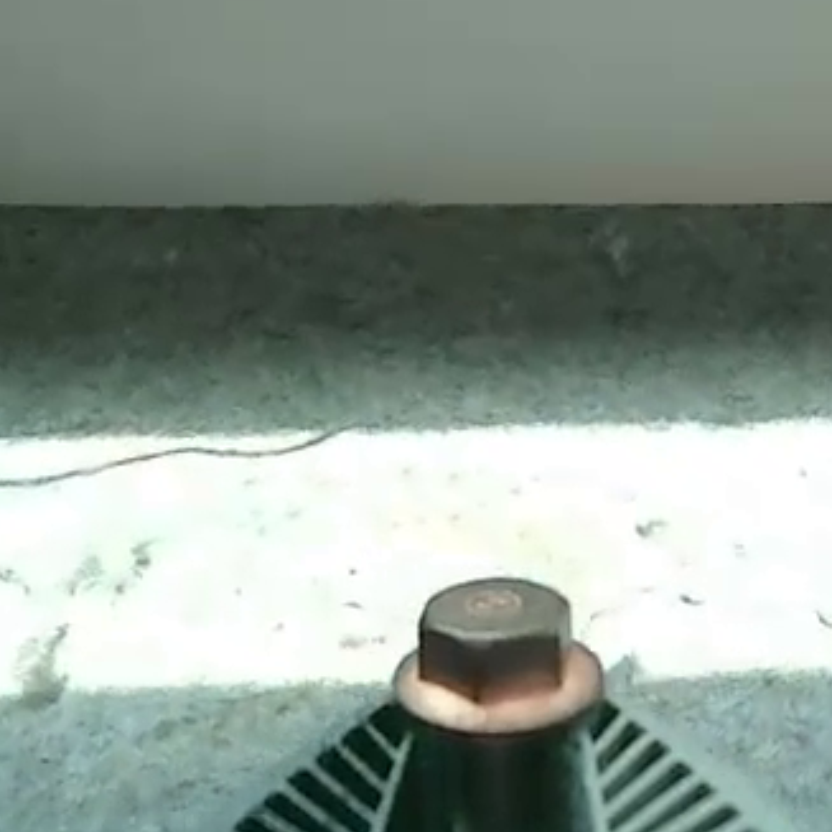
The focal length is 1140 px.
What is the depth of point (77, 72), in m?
0.422
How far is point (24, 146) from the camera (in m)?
0.441
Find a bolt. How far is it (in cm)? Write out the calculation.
Location: (494, 637)
Edges: (421, 641), (571, 641)
Size in the image = 571 - 421 = 150 px
Real size ~ 1.5 cm
Distance = focal length * real size / size in the image = 1140 * 1.5 / 150 = 11.4 cm
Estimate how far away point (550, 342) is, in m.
0.443
